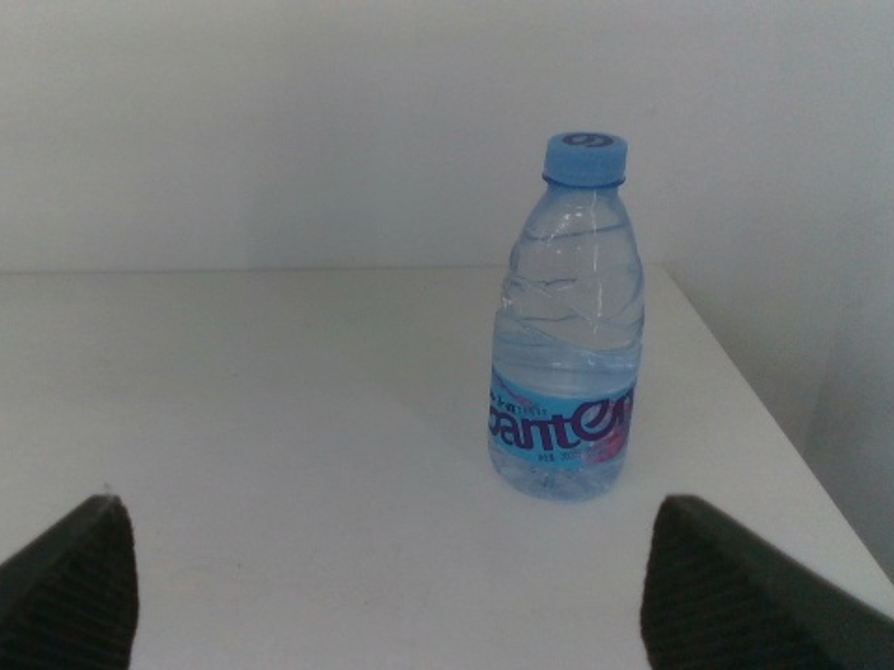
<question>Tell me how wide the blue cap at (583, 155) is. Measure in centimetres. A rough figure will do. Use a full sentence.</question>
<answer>In reality, the blue cap at (583, 155) is 3 centimetres wide.</answer>
